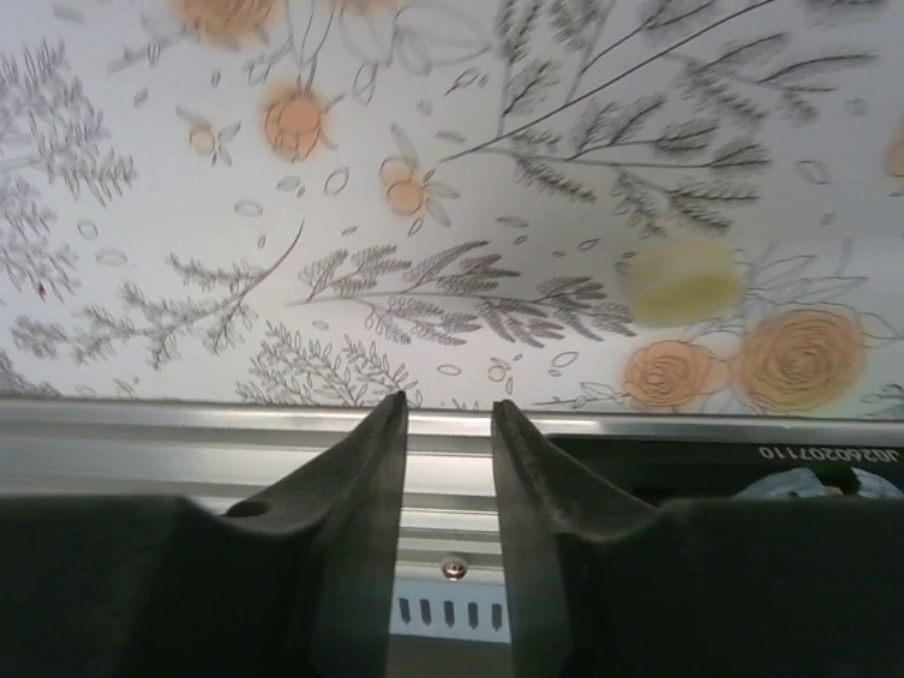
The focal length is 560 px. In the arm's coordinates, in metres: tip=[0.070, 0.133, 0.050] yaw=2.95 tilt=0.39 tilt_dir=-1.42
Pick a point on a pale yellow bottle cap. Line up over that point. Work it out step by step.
Pale yellow bottle cap: pixel (682, 281)
Where the gripper would land: (468, 332)
Error right in the picture ≈ 0.066 m
Error up in the picture ≈ 0.022 m
Picture right, in the arm's axes = (cos(yaw), sin(yaw)) = (cos(2.95), sin(2.95)) = (-0.982, 0.190)
Picture up, in the arm's axes = (-sin(yaw), cos(yaw)) = (-0.190, -0.982)
Move = error right · picture right + error up · picture up = 0.066 · (-0.982, 0.190) + 0.022 · (-0.190, -0.982) = (-0.069, -0.009) m
New position = tip + move = (0.070, 0.133) + (-0.069, -0.009) = (0.001, 0.124) m
Distance to move = √((-0.069)² + (-0.009)²) = 0.070 m
Lined up before moving (within 0.02 m)? 0.070 ≥ 0.02, so no
